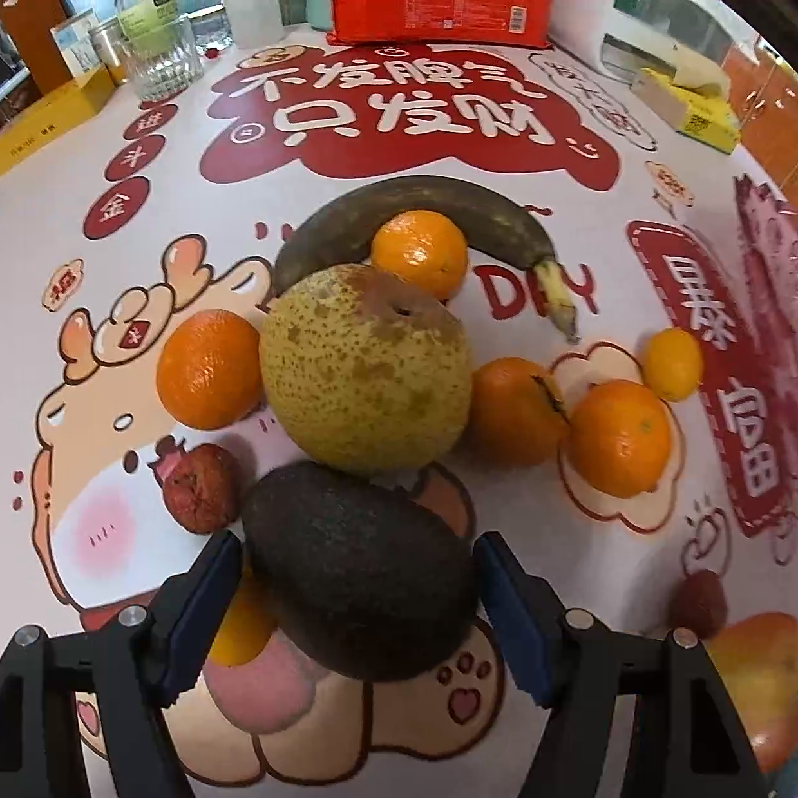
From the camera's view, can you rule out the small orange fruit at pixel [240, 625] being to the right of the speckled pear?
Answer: Yes.
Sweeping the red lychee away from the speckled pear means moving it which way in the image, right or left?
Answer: Left.
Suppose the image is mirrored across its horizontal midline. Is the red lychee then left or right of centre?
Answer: Left.
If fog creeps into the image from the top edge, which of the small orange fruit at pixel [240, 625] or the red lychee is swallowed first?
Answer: The red lychee.
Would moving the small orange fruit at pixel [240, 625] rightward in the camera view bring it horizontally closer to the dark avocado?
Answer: Yes.
